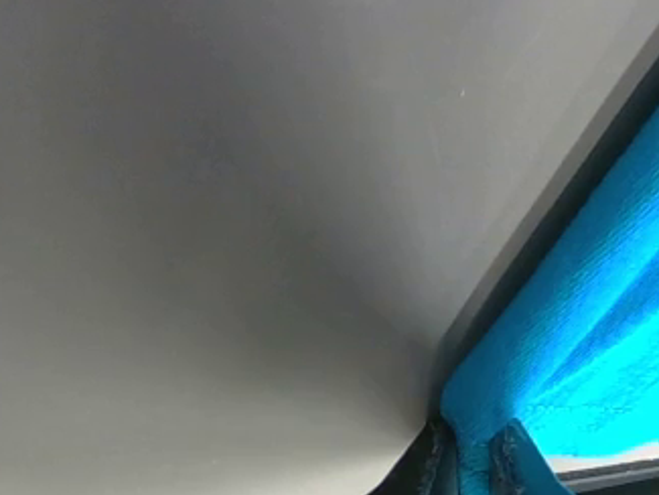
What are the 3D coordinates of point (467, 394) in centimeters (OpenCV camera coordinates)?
(2.3, 2.5, 13.1)

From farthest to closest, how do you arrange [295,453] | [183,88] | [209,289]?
[295,453] → [209,289] → [183,88]

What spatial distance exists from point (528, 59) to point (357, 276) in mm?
36

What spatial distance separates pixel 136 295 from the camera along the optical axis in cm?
9.6

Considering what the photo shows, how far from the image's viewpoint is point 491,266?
115 millimetres

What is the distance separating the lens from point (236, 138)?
0.278ft

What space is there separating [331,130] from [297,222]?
0.042 ft

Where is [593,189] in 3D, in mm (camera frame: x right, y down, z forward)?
(38, -8, 110)

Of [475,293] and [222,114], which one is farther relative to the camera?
[475,293]

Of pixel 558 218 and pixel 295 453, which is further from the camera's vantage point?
pixel 295 453

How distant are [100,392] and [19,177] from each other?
0.121 ft

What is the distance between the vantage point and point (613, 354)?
0.449 ft

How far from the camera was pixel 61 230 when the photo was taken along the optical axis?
86 millimetres

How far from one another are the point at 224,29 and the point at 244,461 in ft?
0.259

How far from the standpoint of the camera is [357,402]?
130 millimetres

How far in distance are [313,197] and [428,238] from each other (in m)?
0.020

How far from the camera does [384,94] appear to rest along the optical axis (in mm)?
87

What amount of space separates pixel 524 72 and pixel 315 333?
4.6 cm

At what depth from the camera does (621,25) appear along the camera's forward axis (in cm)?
9.0

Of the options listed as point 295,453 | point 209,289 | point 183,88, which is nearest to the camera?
point 183,88

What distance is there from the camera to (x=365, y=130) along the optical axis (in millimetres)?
89

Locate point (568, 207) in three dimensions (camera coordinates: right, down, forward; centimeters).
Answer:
(3.4, -0.6, 11.1)

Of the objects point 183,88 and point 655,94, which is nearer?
point 183,88
